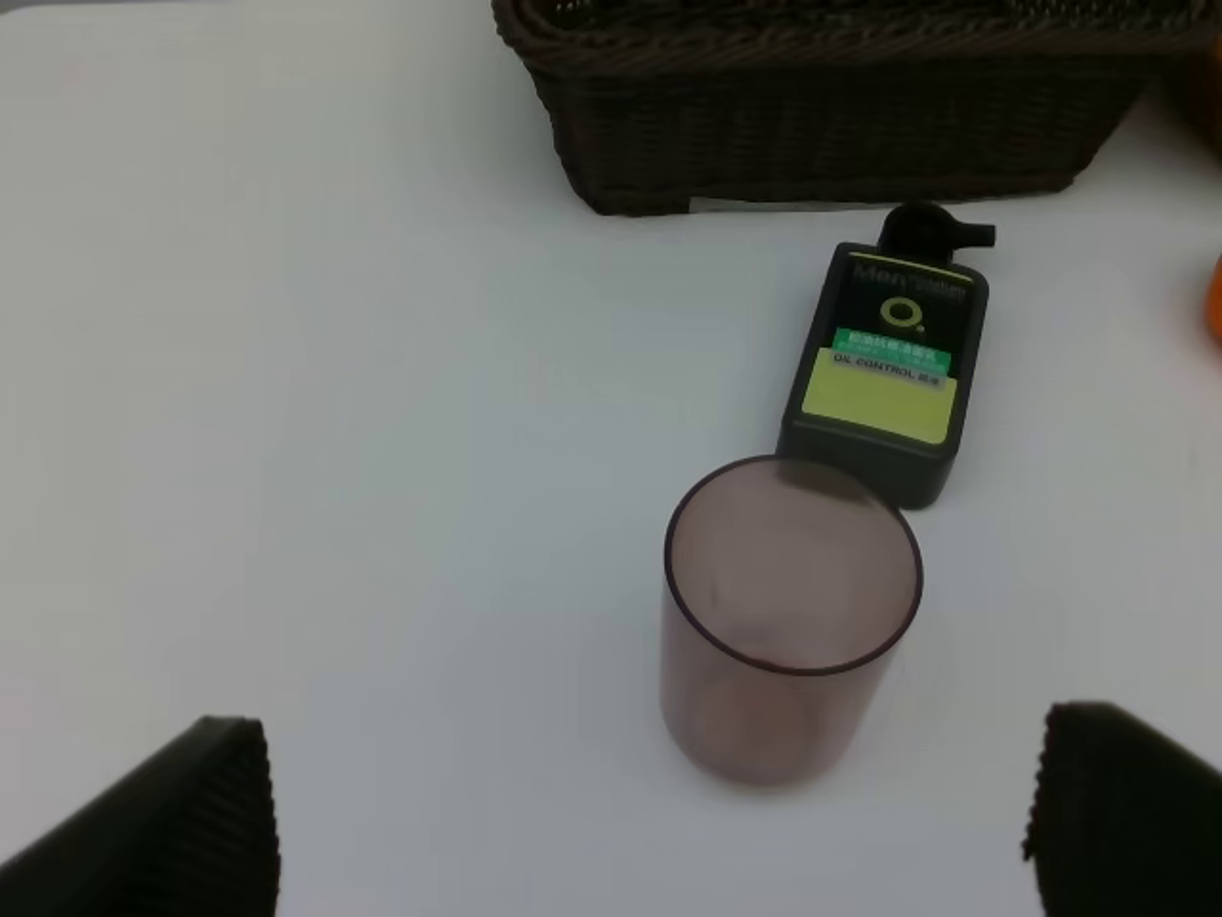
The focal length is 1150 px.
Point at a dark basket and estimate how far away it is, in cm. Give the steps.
Pixel: (680, 100)
Opposite edges: (547, 107), (1127, 107)
Apparent size = 1127 - 547 = 580 px
True size ≈ 24.5 cm
Depth = focal length * true size / apparent size = 1150 * 24.5 / 580 = 48.6 cm
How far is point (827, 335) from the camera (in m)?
0.445
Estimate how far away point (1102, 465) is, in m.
0.458
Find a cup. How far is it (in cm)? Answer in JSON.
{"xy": [795, 574], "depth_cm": 36.3}
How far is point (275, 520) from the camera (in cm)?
43.6
